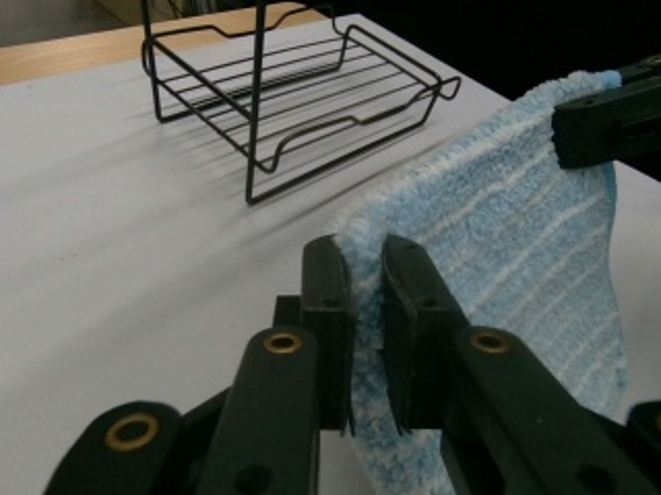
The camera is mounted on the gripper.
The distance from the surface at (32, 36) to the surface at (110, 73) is 156.1cm.
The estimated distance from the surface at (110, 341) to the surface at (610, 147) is 22.1cm.
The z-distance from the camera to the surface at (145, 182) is 28.0cm.
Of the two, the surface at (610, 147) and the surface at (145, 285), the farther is the surface at (145, 285).
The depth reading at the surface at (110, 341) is 20.5cm.
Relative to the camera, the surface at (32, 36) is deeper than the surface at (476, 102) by 105.7cm.
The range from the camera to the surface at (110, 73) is 35.5cm.
